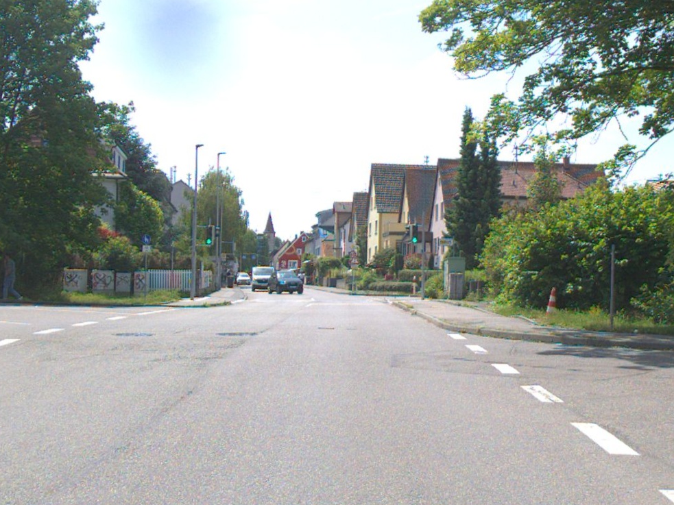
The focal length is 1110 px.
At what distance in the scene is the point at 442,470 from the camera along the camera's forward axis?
8.15 metres

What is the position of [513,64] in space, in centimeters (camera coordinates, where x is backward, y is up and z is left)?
(-2372, 387, -382)

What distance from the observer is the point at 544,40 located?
23353mm

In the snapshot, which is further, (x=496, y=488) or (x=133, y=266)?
(x=133, y=266)

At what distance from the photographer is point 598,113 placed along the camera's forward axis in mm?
24437

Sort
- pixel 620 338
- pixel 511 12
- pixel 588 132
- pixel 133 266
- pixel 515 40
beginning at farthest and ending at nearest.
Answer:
pixel 133 266
pixel 588 132
pixel 515 40
pixel 511 12
pixel 620 338

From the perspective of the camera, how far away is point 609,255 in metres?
28.0

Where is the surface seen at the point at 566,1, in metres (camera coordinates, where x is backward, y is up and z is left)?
(-20.02, 4.36, -4.17)

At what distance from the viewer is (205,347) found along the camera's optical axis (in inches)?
725

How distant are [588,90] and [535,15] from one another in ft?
7.29

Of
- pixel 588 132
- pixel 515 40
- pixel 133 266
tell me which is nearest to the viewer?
pixel 515 40

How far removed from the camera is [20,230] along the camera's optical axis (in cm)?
4140

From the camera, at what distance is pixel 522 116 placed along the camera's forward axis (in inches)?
959

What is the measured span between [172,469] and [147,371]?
6785 mm

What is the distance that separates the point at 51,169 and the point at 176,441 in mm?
36355

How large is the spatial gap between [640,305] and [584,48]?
7.83 m

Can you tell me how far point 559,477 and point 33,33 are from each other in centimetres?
3730

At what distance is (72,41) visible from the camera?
4687 cm

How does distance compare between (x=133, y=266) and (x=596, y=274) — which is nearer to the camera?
(x=596, y=274)

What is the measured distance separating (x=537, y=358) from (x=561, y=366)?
146 cm

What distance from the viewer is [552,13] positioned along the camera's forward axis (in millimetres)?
22884

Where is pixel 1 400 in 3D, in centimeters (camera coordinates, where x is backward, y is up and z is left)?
(-1185, -149, 354)

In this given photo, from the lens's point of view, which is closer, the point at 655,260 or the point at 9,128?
the point at 655,260
